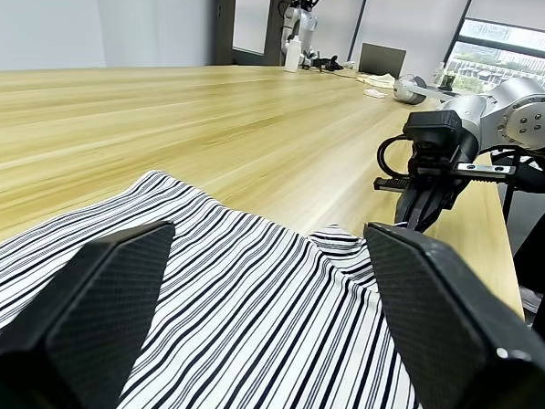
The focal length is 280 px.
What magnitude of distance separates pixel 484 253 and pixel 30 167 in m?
0.59

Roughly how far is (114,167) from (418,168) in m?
0.38

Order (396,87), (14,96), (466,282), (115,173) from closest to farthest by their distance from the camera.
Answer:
(466,282) → (115,173) → (14,96) → (396,87)

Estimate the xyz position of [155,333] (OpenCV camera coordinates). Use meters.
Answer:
(-0.088, 0.097, 0.206)

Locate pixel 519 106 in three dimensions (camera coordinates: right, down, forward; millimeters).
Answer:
(262, -104, 290)

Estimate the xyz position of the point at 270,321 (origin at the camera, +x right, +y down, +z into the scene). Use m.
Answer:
(-0.001, 0.098, 0.226)

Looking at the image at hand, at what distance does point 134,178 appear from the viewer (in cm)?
37.4

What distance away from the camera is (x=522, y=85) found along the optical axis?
0.30 metres

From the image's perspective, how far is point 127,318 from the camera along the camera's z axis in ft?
0.23

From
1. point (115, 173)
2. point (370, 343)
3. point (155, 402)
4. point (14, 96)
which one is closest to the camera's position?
point (155, 402)

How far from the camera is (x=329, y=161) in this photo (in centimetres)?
53.6

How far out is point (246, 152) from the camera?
502 mm

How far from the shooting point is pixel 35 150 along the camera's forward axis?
39.3 centimetres

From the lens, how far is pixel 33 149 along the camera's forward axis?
1.285 feet

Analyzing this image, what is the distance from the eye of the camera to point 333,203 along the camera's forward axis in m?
0.40

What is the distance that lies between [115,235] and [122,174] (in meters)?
0.34

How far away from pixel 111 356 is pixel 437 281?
0.08 metres

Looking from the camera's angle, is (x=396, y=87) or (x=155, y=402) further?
(x=396, y=87)

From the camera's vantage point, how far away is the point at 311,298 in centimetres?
25.0

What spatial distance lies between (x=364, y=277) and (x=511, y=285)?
19.1 cm

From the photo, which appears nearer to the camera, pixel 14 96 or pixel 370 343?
pixel 370 343

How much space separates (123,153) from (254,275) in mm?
301

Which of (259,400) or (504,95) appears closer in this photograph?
(259,400)
